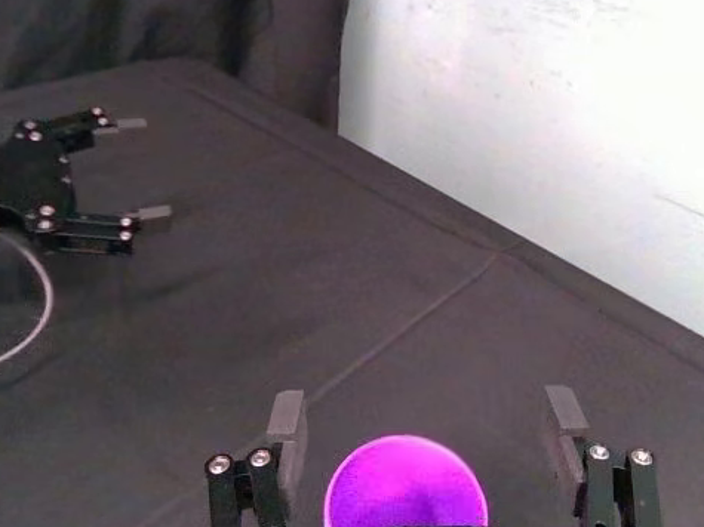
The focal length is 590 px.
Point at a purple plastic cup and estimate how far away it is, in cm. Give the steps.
Location: (399, 481)
Endpoints: (327, 493), (474, 477)
Apparent size = √((474 - 327)² + (493 - 477)²) = 148 px
Physical size ≈ 6.4 cm
Distance from the camera = focal length · physical size / apparent size = 590 · 6.4 / 148 = 25.5 cm
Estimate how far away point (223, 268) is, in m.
0.477
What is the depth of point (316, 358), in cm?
40.8
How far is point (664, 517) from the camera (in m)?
0.330
